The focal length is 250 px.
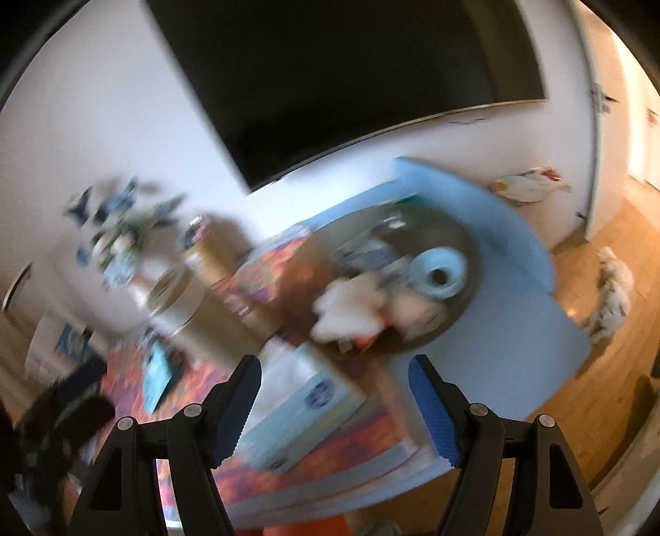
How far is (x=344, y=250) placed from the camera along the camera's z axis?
0.407 meters

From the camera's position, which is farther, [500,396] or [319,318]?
[319,318]

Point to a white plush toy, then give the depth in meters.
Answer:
[351, 309], 0.279 meters

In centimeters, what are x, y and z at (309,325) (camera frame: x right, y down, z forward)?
(-2.9, 3.9, 30.8)

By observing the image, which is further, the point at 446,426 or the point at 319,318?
the point at 319,318

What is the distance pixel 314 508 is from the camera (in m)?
0.199

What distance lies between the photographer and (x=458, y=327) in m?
0.292

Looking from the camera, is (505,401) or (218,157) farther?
(218,157)

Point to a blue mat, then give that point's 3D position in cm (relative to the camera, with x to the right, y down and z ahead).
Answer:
(516, 248), at (26.3, -6.4, 29.3)

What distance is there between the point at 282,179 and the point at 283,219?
101 millimetres

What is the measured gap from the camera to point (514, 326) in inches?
10.13

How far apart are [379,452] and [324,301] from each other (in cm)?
18.6

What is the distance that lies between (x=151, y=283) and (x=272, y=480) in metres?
0.506

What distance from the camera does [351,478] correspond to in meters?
0.212

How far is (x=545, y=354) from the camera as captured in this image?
0.216 m

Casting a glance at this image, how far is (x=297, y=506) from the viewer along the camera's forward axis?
0.205 meters

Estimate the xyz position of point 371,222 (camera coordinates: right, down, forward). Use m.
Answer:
(0.063, -0.116, 0.407)

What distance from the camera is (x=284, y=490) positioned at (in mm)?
221

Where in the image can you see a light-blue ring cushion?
(439, 276)

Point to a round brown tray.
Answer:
(462, 243)

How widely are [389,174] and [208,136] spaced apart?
0.448m
